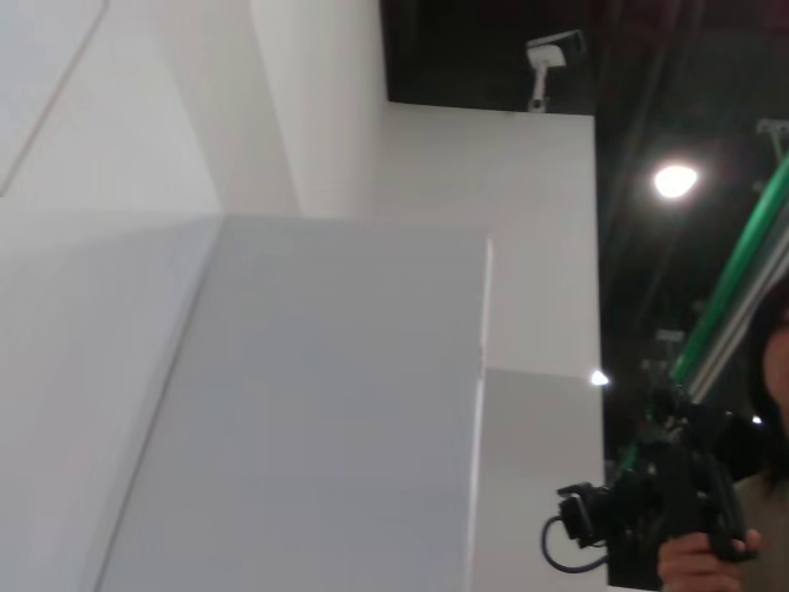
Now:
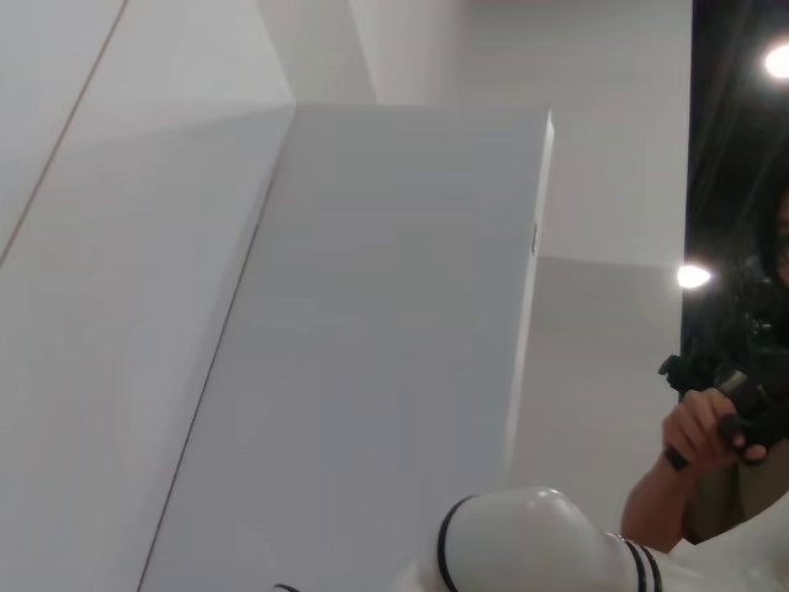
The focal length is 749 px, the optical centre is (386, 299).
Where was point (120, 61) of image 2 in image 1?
[37, 171]
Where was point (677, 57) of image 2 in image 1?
[582, 176]
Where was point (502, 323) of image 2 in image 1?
[452, 459]
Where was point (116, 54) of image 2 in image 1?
[33, 165]
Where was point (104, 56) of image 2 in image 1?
[19, 166]
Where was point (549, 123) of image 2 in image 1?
[489, 246]
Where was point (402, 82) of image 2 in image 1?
[325, 191]
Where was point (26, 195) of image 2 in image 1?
out of view
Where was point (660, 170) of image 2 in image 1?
[572, 283]
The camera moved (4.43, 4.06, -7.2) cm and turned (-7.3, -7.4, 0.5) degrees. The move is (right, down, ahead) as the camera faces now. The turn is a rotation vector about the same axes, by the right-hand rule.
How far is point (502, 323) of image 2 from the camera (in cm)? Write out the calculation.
Same point in image 1: (452, 459)
Lens distortion: small
Corrected for the turn = (452, 459) rotated by (7.3, 7.4, -0.5) degrees = (550, 362)
Shift in x = 550 − 502 = 48 px
Pixels from centre = 550 − 386 = 164 px
Depth = (focal length × move right − pixels from centre × move ahead) / shift = (749 × 4.43 − 164 × (-7.2)) / 48 = (3318.07 − (-1180.8)) / 48 = 4498.87 / 48 = 93.7 cm
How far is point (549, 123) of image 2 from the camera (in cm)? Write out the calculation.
Same point in image 1: (489, 246)
Lens distortion: small
Corrected for the turn = (489, 246) rotated by (7.3, 7.4, -0.5) degrees = (592, 144)
Shift in x = 592 − 549 = 43 px
Pixels from centre = 592 − 386 = 206 px
Depth = (focal length × move right − pixels from centre × move ahead) / shift = (749 × 4.43 − 206 × (-7.2)) / 43 = (3318.07 − (-1483.2)) / 43 = 4801.27 / 43 = 111.7 cm
